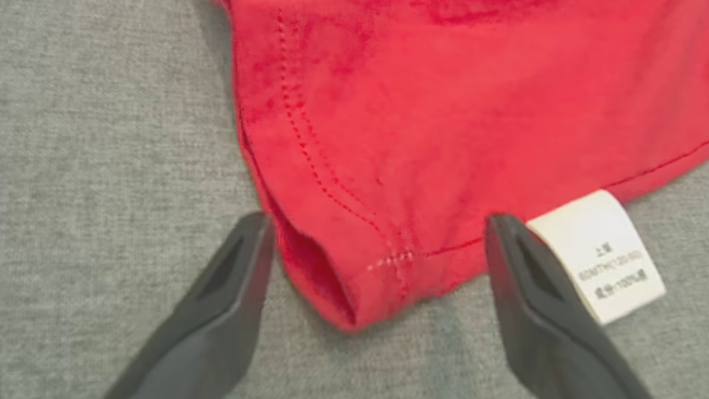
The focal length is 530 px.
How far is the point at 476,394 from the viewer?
10.8 centimetres

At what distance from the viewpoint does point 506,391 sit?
0.362ft

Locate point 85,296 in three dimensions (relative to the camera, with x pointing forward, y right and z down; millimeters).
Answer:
(97, -49, 18)

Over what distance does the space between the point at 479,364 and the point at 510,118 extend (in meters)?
0.070

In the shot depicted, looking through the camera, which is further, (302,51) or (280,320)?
(302,51)

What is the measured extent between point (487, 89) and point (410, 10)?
0.108 ft

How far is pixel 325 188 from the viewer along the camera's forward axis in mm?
118

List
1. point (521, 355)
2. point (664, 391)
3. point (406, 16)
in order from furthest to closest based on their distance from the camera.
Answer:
point (406, 16), point (664, 391), point (521, 355)

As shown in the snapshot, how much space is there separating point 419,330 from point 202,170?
5.9 centimetres

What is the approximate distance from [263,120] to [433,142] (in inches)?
1.67

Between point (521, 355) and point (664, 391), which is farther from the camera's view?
point (664, 391)

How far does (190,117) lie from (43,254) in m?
0.044

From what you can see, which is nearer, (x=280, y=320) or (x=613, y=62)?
(x=280, y=320)

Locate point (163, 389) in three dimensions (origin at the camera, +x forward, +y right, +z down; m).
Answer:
(0.070, -0.025, 0.025)

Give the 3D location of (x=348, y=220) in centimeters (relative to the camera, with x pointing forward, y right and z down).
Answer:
(11.2, -0.1, 0.4)

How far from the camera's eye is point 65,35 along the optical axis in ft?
0.423

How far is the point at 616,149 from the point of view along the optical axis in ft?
0.517

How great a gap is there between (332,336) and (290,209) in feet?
0.091

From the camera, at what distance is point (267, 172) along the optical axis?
0.118 m

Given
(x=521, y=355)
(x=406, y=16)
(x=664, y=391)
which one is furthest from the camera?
(x=406, y=16)

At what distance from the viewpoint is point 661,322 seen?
13.3 centimetres

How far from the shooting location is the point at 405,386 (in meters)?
0.105

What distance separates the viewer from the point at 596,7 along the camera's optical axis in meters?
0.186
